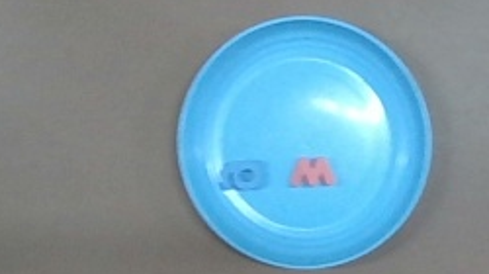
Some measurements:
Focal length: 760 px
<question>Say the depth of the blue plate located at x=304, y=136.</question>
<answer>614 mm</answer>
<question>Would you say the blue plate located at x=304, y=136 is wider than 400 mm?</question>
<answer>no</answer>
